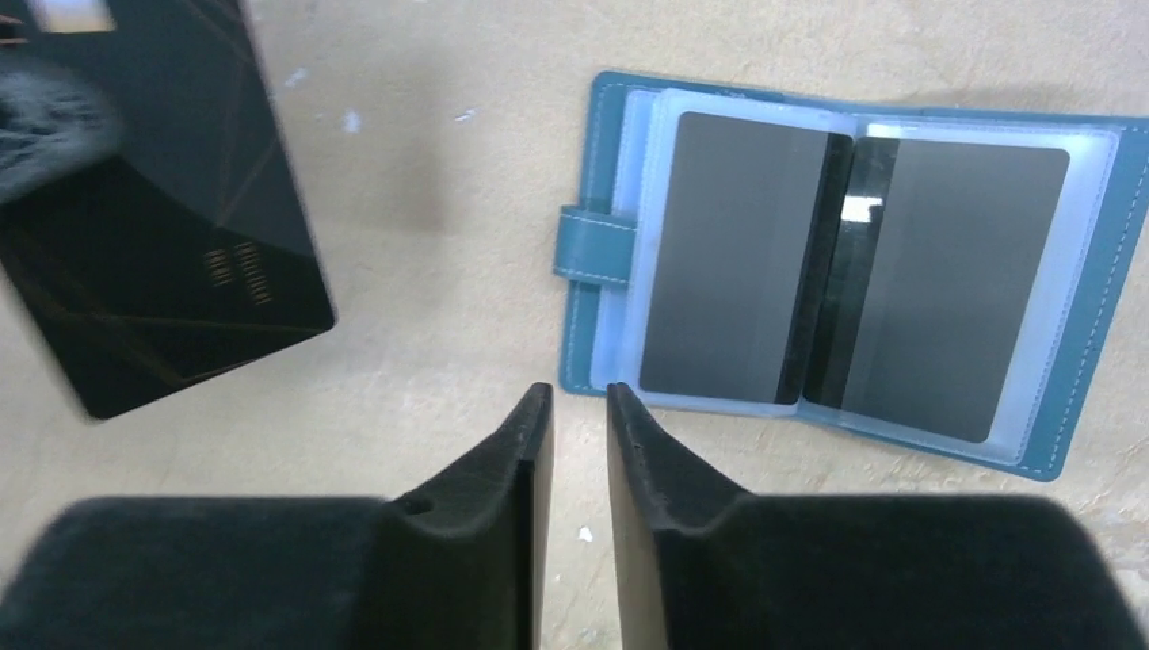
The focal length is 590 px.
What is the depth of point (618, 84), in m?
0.179
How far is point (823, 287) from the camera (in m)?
0.180
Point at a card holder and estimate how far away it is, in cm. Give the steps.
Position in the image: (875, 249)
Endpoints: (581, 203), (1113, 303)
Apparent size = √((1113 - 581)² + (303 - 203)²) = 541 px
Actual size ≈ 15.1 cm
Distance from the camera = focal length × actual size / apparent size = 590 × 15.1 / 541 = 16.5 cm
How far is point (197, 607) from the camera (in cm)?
3.1
